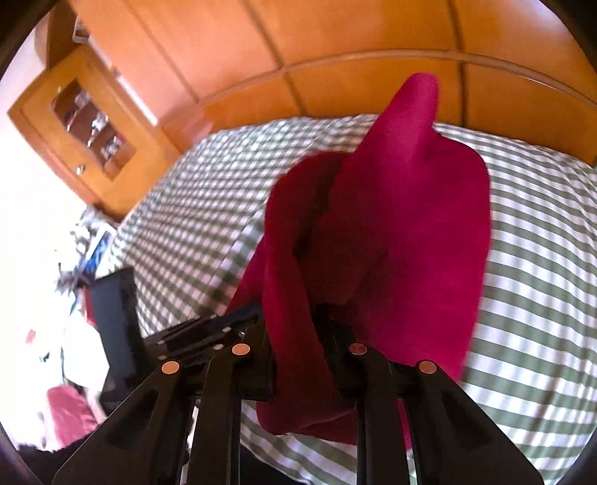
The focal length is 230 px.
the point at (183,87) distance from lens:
22.4 inches.
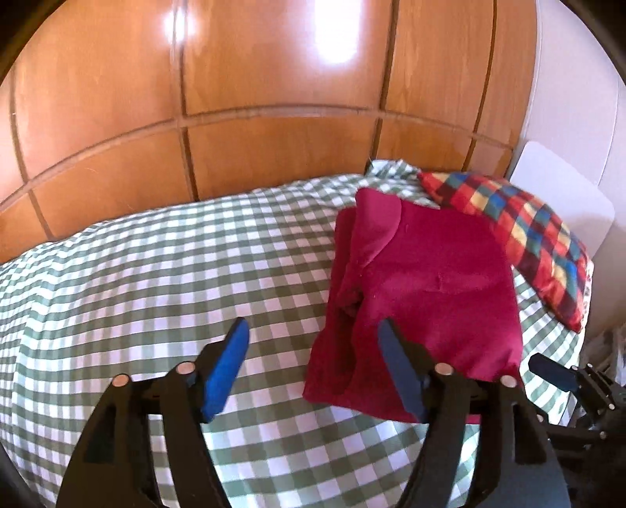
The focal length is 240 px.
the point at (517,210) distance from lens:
13.4 inches.
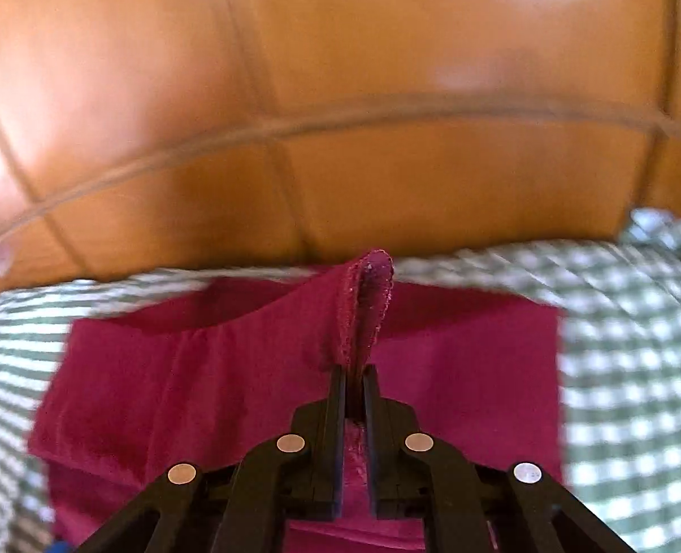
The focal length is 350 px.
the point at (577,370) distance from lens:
8.1 inches.
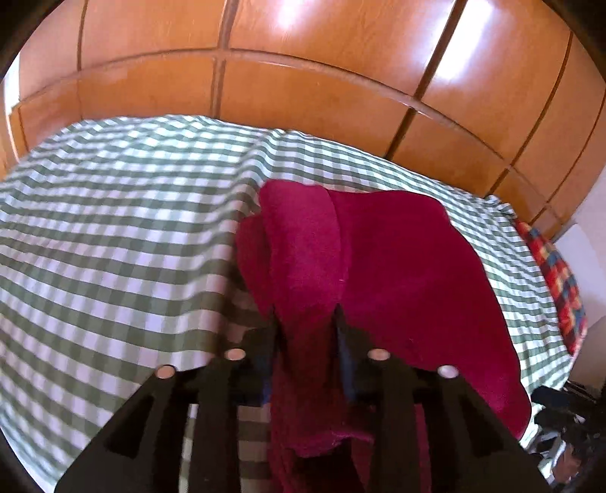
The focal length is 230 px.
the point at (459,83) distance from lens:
12.0 inches.
